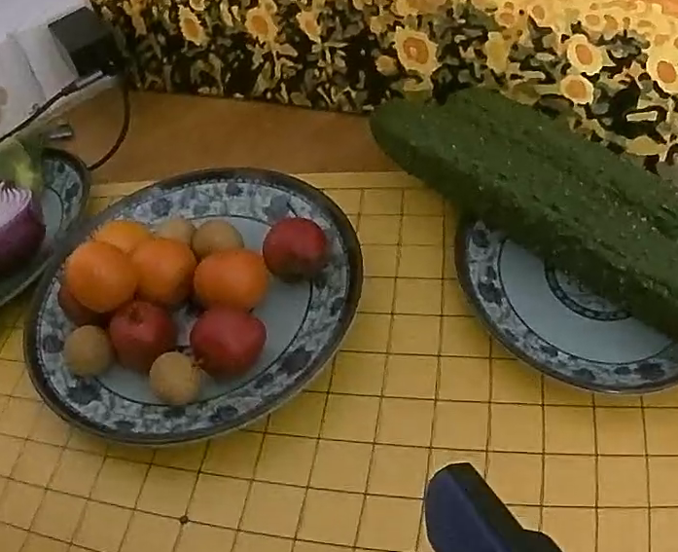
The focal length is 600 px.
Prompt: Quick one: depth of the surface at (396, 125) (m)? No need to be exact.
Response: around 0.30 m

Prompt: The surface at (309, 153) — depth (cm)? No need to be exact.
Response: around 38 cm

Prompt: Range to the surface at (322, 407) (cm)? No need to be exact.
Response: around 25 cm

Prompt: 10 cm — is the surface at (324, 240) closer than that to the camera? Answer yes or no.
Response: no

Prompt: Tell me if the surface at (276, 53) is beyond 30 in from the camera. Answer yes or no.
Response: no

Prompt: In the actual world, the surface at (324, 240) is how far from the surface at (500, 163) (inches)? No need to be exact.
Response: around 4 in

